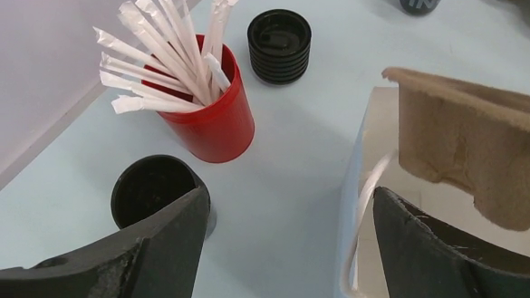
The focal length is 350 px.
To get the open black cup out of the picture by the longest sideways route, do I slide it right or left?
right
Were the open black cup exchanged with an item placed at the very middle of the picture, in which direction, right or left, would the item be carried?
left
